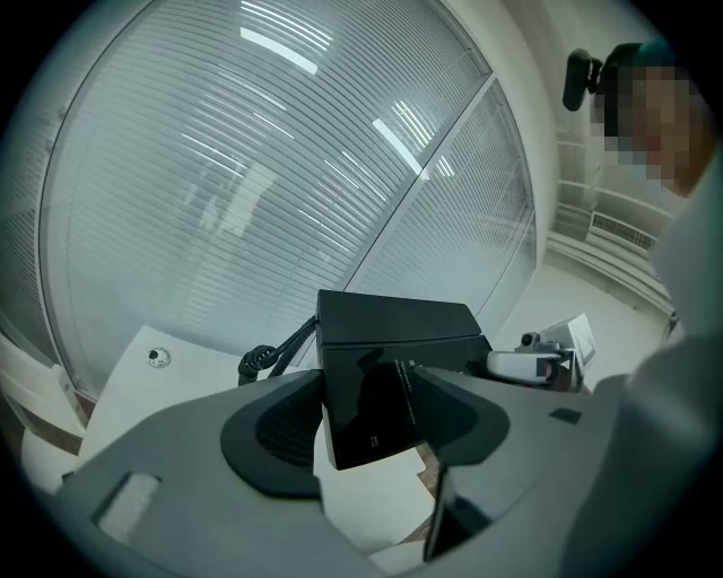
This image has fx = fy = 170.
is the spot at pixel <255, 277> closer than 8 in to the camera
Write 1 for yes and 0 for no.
0
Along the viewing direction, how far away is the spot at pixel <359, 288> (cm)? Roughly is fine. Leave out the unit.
58
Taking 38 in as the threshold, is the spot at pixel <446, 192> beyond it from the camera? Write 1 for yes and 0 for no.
0
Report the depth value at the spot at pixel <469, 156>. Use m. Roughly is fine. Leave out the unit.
0.54
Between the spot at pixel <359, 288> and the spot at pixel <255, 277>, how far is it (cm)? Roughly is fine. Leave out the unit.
33
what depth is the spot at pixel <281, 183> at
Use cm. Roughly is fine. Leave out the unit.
35
